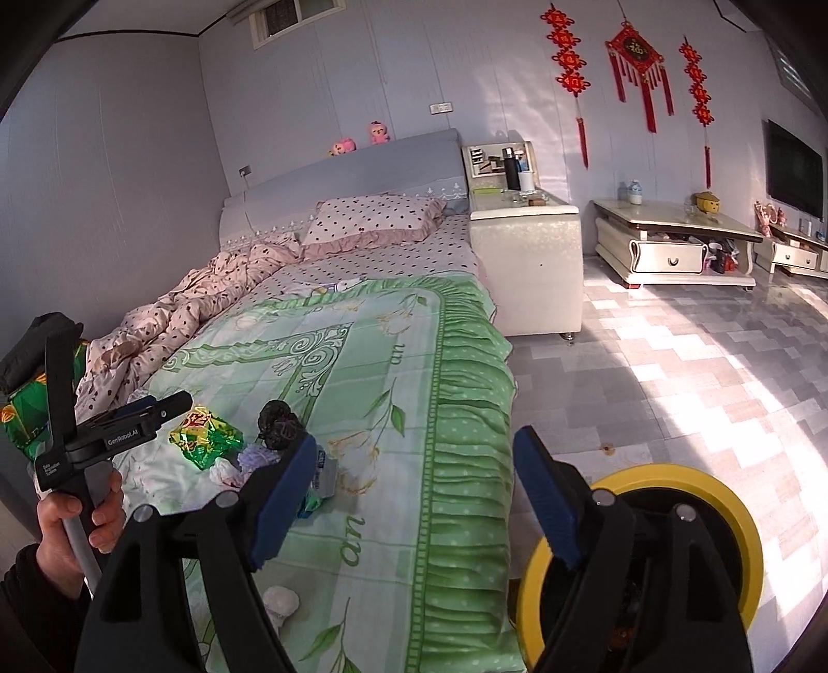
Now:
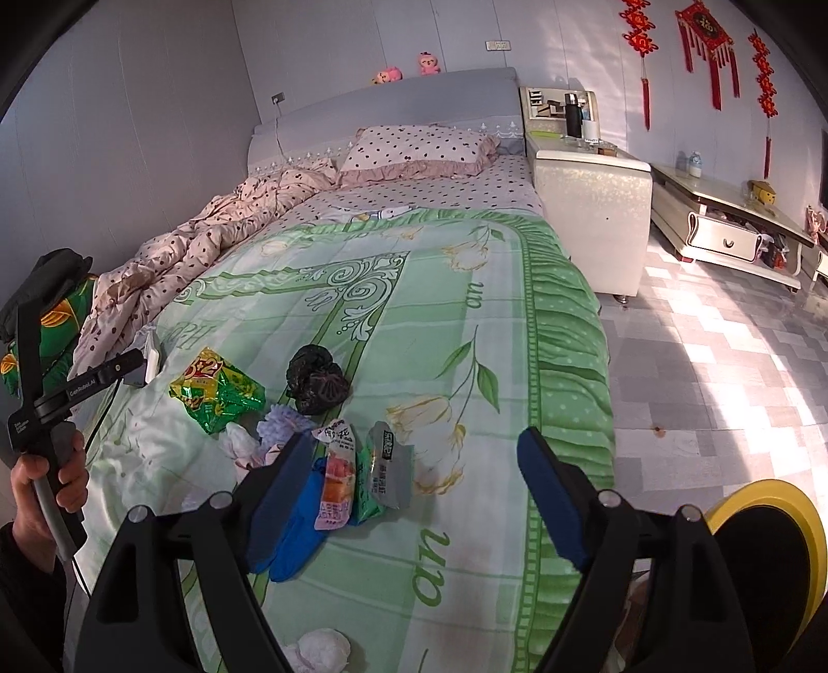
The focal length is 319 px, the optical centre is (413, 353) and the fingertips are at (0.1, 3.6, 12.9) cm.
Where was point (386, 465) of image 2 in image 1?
[319, 472]
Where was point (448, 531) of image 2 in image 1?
[365, 517]
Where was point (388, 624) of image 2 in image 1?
[323, 581]
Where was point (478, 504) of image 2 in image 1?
[386, 498]
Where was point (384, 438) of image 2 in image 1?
[319, 454]
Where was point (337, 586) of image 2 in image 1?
[290, 559]
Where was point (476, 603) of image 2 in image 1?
[382, 564]
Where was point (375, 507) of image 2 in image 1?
[314, 502]
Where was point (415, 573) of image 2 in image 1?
[342, 545]
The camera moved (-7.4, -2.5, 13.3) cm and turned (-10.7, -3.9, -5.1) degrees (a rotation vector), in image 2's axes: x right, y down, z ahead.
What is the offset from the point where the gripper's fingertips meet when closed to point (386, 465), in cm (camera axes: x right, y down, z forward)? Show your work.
In image 1: (319, 472)
Lens distortion: too large to triangulate
Estimated depth ~ 24.0 cm
Right of the camera ~ -2.2 cm
Down from the camera ~ 8.8 cm
Offset = (right, down, depth) - fingertips = (-2.2, 8.8, 24.0) - (0.1, 3.6, 12.9) = (-2.3, 5.2, 11.1) cm
Is that point where the fingertips would close? no
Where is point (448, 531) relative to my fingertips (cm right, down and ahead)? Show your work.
In image 1: (365, 517)
Lens distortion: large, but it has little effect on this depth
Corrected for the turn = (365, 517) rotated by (10.7, 3.9, 5.1) degrees = (379, 443)
Shift in y = 443 - 531 = -88 px
Pixels from centre = 443 - 353 = 90 px
Depth = (focal length * move down - pixels from centre * move ahead) / shift = (319 * (-2.5) - 90 * 13.3) / (-88) = (-797.5 - 1197) / (-88) = -1994.5 / (-88) = 22.7 cm
Right of the camera ~ 2.8 cm
Down from the camera ~ 14.4 cm
Offset = (right, down, depth) - fingertips = (2.8, 14.4, 22.7) - (0.1, 3.6, 12.9) = (2.7, 10.8, 9.8) cm
Is that point where the fingertips would close? no
